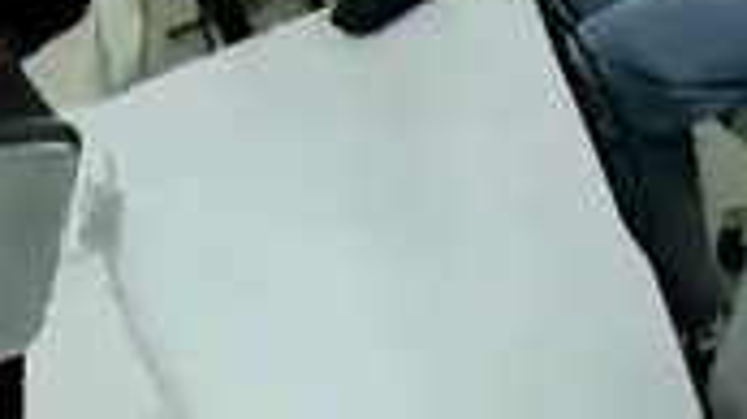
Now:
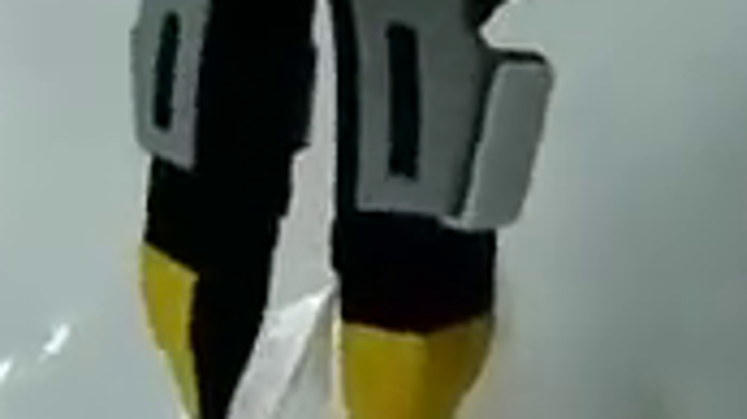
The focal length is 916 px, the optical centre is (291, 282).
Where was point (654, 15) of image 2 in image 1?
[533, 318]
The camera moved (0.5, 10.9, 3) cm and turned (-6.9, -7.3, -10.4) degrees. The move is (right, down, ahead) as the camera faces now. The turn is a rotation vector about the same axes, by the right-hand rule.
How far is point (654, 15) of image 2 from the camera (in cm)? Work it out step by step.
Match in image 1: (533, 318)
Lens distortion: too large to triangulate
Depth by eye ~ 36.4 cm
